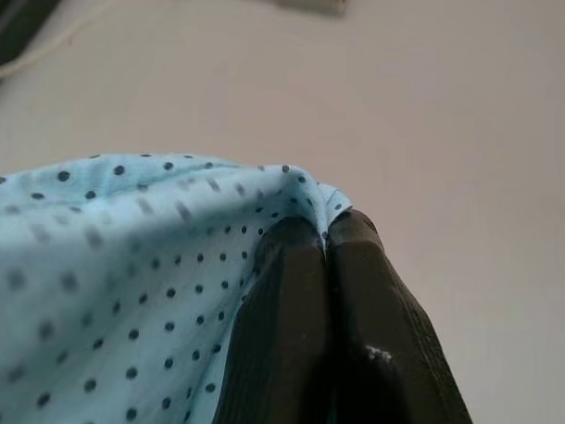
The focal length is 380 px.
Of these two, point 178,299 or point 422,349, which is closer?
point 422,349

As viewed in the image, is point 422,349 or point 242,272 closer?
point 422,349

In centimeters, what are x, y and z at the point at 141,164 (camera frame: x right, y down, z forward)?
(-3.1, -1.1, 8.3)

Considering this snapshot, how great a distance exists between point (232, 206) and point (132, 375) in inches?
1.55

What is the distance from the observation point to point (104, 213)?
67 millimetres

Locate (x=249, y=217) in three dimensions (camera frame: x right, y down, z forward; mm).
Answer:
(-8, 1, 88)

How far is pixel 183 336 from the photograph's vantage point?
0.081 metres

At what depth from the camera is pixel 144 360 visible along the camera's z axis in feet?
0.244

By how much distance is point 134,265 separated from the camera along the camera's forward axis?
0.077 meters

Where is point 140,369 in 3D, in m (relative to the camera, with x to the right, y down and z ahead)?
(-0.028, 0.031, 0.075)

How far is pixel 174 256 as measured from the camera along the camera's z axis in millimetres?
83

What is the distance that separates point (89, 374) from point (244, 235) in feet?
0.136

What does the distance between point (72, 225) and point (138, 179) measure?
20mm

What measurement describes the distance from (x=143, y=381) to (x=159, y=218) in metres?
0.034

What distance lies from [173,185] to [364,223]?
0.042 meters

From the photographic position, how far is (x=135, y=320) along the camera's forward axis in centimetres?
7.6

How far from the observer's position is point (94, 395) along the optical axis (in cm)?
7.5

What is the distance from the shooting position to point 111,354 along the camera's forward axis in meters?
0.074

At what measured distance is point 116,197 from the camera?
0.069 metres

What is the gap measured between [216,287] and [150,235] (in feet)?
0.068
